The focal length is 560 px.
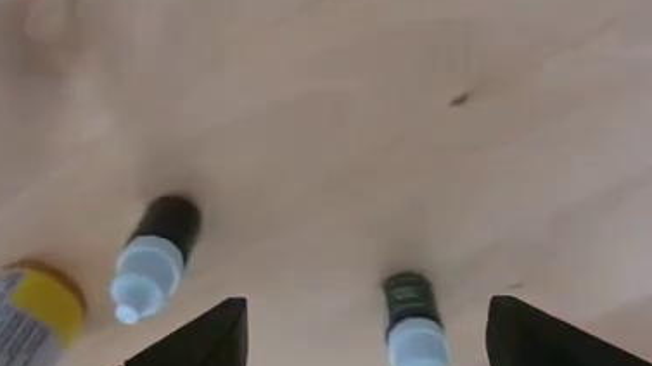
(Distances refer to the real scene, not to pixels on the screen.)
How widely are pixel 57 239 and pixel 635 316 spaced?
7.86 inches

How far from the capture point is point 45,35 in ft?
0.499

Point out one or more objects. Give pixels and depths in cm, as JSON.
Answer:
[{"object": "green-bodied bottle", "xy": [412, 335], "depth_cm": 16.2}]

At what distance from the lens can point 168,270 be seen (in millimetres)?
150

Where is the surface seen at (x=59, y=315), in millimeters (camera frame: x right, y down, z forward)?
(-86, 43, 173)

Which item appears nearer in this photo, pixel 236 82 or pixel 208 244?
pixel 236 82

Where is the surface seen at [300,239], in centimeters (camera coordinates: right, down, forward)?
(-0.9, 1.8, 18.1)

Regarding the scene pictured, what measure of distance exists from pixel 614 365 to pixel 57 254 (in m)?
0.167

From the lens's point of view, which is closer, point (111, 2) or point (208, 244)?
point (111, 2)

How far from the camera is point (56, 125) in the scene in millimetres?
163

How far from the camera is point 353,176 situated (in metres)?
0.172

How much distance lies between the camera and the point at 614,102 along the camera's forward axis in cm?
16.5

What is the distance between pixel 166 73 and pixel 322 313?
0.311ft

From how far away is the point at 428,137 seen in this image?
168 mm

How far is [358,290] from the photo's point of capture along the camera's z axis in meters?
0.190

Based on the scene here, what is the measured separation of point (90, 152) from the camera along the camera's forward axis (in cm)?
16.6

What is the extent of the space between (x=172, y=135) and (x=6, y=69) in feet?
0.161

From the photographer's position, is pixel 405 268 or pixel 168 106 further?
pixel 405 268
